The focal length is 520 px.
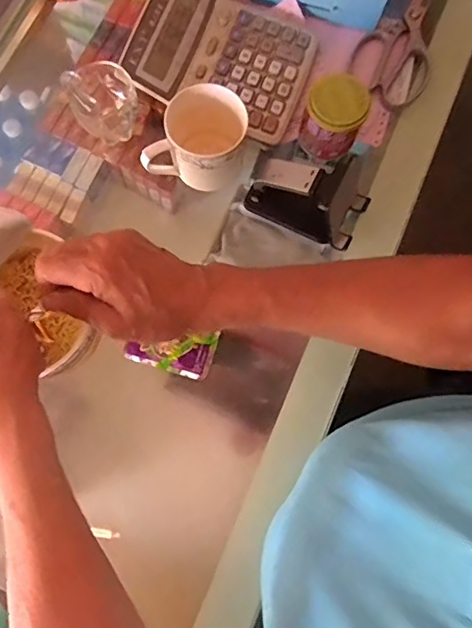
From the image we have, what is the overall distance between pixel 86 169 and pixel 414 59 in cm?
46.4

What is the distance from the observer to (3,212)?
42.3cm

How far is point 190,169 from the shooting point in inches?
20.52

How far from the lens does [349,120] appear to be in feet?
1.68

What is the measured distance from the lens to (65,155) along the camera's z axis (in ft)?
2.44

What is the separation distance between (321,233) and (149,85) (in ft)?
0.81

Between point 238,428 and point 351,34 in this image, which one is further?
point 238,428

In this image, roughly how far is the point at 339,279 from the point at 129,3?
618mm

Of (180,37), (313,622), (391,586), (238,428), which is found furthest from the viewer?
(238,428)

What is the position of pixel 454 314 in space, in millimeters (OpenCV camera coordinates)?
(155, 0, 378)

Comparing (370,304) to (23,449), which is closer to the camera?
(23,449)

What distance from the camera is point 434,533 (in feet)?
0.87

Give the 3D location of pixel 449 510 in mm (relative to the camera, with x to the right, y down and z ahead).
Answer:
(105, 96, 268)

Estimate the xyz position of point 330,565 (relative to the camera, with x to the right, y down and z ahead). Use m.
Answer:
(0.055, 0.147, 0.319)

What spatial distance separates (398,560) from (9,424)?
24.2 centimetres

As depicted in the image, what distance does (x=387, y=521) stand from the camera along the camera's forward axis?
30.3 cm

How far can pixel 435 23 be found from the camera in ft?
1.95

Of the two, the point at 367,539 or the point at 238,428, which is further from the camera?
the point at 238,428

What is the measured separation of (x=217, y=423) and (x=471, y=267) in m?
0.44

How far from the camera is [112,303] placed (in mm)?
376

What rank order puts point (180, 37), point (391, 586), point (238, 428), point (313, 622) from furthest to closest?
1. point (238, 428)
2. point (180, 37)
3. point (313, 622)
4. point (391, 586)

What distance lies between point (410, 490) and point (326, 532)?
72 mm

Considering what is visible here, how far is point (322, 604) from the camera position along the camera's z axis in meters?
0.30
